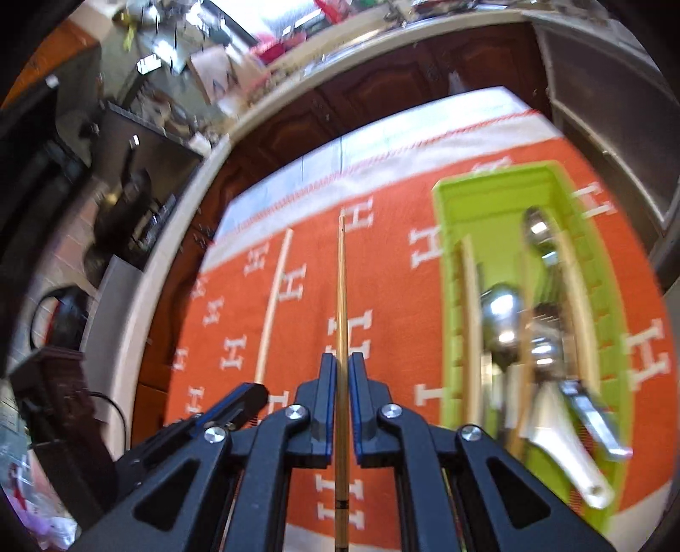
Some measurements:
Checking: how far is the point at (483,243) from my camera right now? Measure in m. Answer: ~0.20 meters.
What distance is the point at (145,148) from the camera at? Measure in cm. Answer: ~60 centimeters.
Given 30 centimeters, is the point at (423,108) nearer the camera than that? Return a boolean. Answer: False
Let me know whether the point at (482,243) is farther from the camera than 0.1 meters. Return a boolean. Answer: True
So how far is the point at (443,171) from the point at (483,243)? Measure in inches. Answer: ~5 inches.
